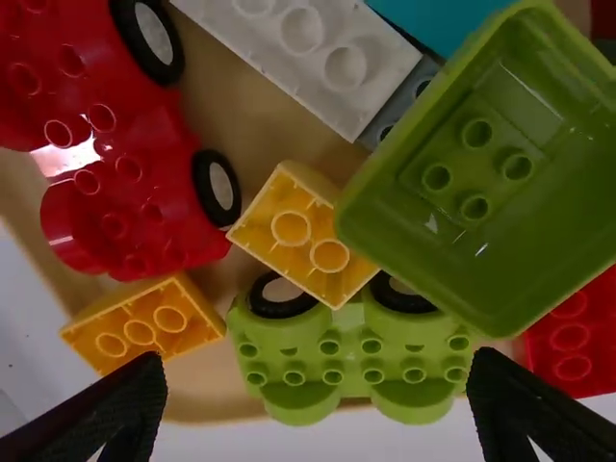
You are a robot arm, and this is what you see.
If you measured straight from the green box at (462, 241) to the spot at (101, 89) with a ruler, what would you get?
Answer: about 11.2 cm
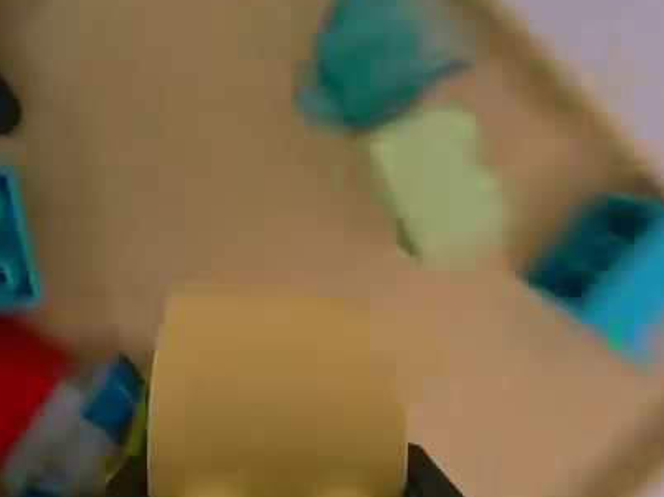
If you measured straight from the close-up yellow block at (279, 402) to the spot at (250, 207) with a ruler, what would you get?
Answer: about 9.1 cm
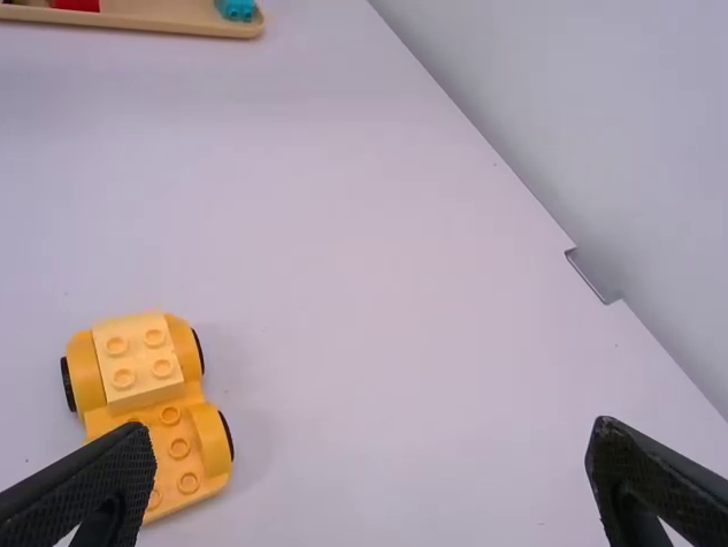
If you measured straight from the spot at (254, 176) to the yellow block at (140, 364) with a ruler, what would you get?
Answer: about 19.1 cm
